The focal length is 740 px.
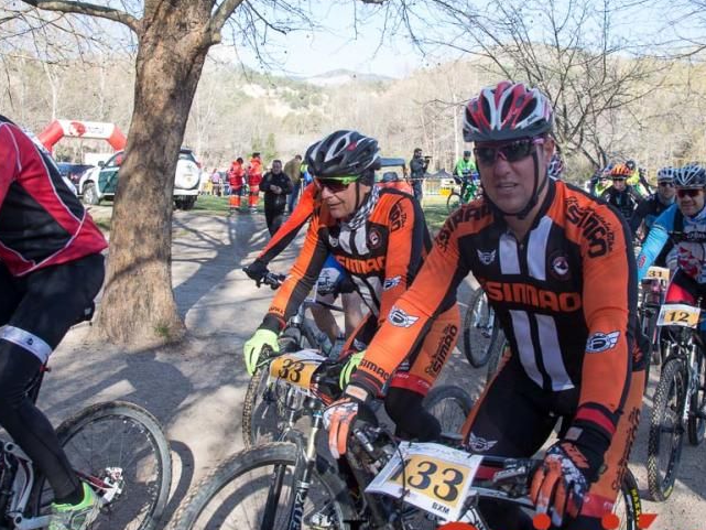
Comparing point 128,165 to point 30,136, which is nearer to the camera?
point 30,136

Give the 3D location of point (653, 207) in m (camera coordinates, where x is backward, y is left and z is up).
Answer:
(-9.62, -3.99, 0.76)

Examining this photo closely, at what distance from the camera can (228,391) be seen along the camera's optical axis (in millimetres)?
6532

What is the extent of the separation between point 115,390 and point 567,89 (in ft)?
41.2

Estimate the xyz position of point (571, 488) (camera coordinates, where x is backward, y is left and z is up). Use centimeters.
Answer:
(-224, -66, -68)

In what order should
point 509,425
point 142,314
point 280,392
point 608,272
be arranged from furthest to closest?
point 142,314 > point 280,392 > point 509,425 > point 608,272

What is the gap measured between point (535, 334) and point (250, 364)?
59.6 inches

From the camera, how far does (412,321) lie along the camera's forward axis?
10.4 ft

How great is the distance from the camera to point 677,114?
19.6m

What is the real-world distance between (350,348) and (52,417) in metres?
2.65

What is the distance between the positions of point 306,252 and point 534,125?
7.76ft

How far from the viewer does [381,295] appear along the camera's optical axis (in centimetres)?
475

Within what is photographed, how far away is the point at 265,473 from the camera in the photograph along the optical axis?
3121mm

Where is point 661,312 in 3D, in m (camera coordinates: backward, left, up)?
(-5.68, -2.40, -0.37)

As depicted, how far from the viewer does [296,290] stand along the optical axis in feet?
15.5

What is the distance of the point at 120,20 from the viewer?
7595mm

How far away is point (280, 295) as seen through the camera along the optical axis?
4.59m

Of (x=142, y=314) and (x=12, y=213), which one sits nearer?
(x=12, y=213)

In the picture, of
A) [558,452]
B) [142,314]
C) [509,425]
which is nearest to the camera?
[558,452]

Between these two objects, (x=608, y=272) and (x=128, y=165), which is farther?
(x=128, y=165)

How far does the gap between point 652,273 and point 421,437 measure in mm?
3508

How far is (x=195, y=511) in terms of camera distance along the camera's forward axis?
9.73 ft

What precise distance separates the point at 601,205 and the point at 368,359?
1.14 metres
